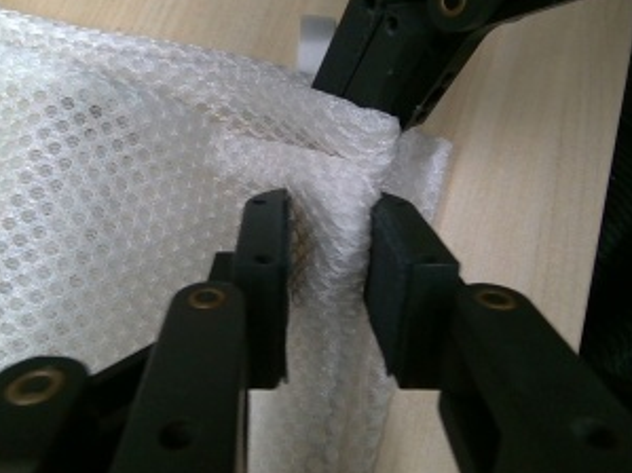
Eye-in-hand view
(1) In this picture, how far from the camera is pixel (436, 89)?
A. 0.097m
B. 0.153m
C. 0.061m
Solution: A. 0.097m
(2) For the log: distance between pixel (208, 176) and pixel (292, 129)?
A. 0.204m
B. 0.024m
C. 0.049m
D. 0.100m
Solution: B. 0.024m
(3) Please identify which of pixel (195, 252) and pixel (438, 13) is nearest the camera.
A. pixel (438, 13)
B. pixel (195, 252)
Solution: A. pixel (438, 13)
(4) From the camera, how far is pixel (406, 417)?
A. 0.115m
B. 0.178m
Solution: A. 0.115m
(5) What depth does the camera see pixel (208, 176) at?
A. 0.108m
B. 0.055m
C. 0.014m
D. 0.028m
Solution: A. 0.108m
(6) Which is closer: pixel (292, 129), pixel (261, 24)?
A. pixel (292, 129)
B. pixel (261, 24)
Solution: A. pixel (292, 129)
